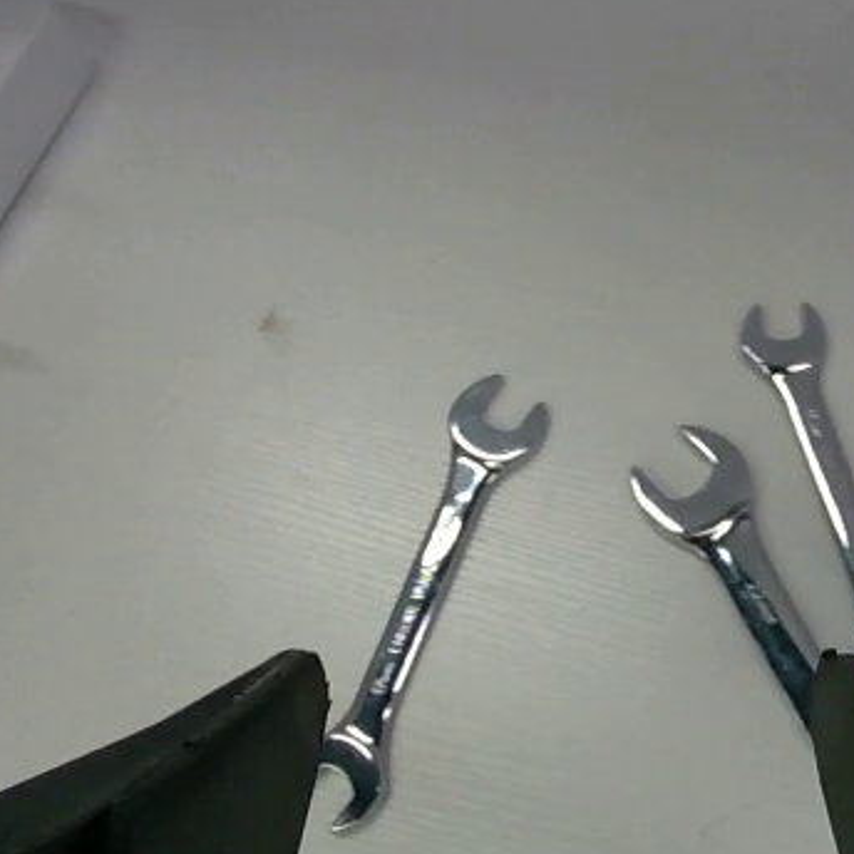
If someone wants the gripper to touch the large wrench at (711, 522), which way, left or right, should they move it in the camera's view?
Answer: right
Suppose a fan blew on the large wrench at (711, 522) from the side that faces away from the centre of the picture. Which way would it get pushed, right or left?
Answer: left
